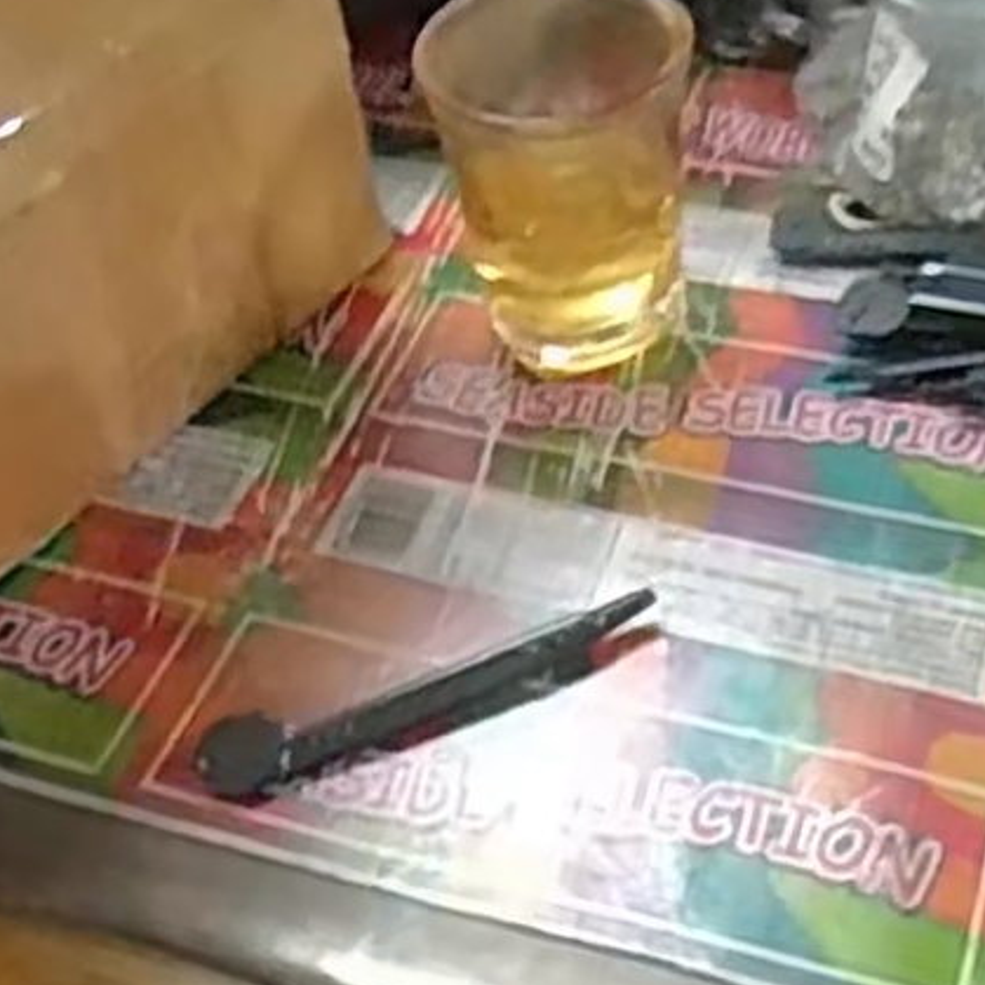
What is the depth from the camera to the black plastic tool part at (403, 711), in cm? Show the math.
Edge pixels: (197, 748), (653, 606)
Actual size parallel to the image plane ≈ 9.9 cm
Apparent size = √((653 − 197)² + (748 − 606)²) = 478 px
Focal length ≈ 1640 px
Distance = focal length × actual size / apparent size = 1640 × 9.9 / 478 = 34.0 cm
